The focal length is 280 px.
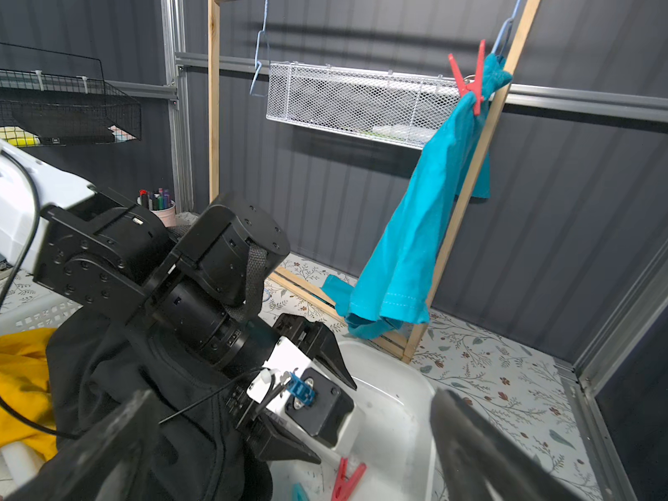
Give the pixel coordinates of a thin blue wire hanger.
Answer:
[506, 26]

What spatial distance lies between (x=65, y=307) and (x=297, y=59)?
0.679 m

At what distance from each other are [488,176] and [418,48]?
275 mm

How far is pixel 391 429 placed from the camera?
42.1cm

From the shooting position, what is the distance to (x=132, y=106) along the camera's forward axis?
28.29 inches

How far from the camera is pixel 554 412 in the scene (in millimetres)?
541

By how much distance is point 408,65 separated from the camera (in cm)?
60.0

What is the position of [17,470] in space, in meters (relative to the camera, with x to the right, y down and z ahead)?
(-0.277, 0.180, 0.214)

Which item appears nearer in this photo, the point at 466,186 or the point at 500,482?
the point at 500,482

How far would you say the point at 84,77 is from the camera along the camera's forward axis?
1.924 feet

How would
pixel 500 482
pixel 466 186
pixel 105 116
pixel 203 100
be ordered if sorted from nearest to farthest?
pixel 500 482 → pixel 466 186 → pixel 105 116 → pixel 203 100

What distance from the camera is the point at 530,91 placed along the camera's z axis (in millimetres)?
532

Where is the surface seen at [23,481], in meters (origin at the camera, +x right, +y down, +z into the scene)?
(-0.265, 0.185, 0.210)

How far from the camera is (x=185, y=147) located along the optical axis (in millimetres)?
901

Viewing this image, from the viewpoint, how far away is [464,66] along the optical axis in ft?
1.866

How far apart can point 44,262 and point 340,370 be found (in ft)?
0.839

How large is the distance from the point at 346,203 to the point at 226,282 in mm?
588
